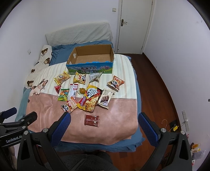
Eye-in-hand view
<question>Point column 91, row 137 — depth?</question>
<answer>32.3 cm</answer>
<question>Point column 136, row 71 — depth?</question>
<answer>178.2 cm</answer>
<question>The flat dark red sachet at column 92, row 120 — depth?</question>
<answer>34.4 cm</answer>
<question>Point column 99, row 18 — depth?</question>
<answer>128.9 cm</answer>
